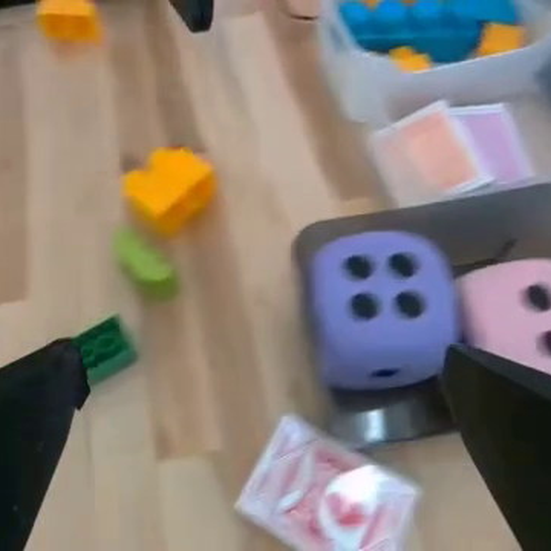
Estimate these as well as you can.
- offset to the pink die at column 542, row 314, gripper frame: Right: 17 centimetres; down: 6 centimetres; forward: 15 centimetres.
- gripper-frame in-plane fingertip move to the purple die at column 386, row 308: Right: 9 centimetres; down: 6 centimetres.
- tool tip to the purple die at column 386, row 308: 19 centimetres.
